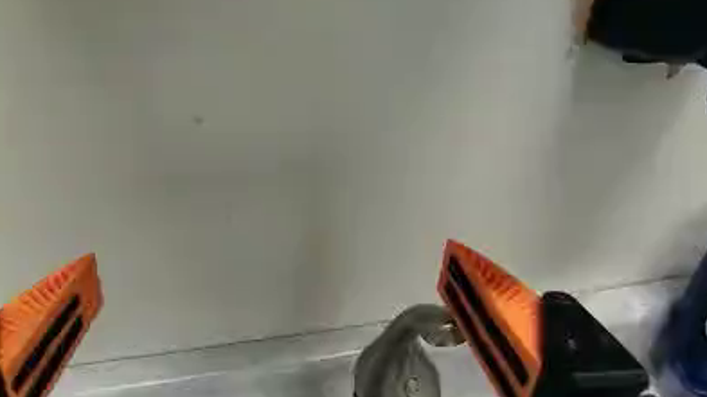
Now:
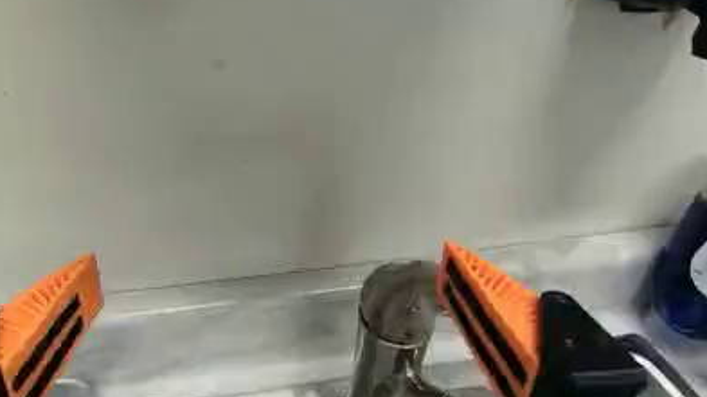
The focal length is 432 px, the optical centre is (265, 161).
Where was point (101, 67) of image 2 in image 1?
[69, 126]
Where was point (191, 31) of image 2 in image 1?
[167, 88]
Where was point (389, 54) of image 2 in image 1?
[381, 109]
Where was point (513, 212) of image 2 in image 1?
[518, 269]
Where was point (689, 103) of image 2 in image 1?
[697, 152]
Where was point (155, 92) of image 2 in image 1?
[129, 152]
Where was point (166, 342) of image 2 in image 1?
out of view
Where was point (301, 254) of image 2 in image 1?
[291, 317]
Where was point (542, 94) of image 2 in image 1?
[544, 147]
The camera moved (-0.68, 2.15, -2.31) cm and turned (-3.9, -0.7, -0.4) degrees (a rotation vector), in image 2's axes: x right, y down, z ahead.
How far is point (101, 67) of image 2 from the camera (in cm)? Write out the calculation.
In image 1: (69, 126)
Lens distortion: small
Without the rotation = (69, 126) rotated by (3.9, 0.7, 0.4) degrees = (74, 95)
Disparity in y = 95 - 67 = 28 px
Pixels from centre = 95 - 161 = -66 px
Depth = (focal length · move down - pixels from centre · move ahead) / disparity = (432 · 2.15 - (-66) · (-2.31)) / 28 = (928.8 - 152.46) / 28 = 776.34 / 28 = 27.7 cm
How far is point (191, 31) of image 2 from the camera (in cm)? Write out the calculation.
In image 1: (167, 88)
Lens distortion: small
Without the rotation = (167, 88) rotated by (3.9, 0.7, 0.4) degrees = (172, 57)
Disparity in y = 57 - 31 = 26 px
Pixels from centre = 57 - 161 = -104 px
Depth = (focal length · move down - pixels from centre · move ahead) / disparity = (432 · 2.15 - (-104) · (-2.31)) / 26 = (928.8 - 240.24) / 26 = 688.56 / 26 = 26.5 cm
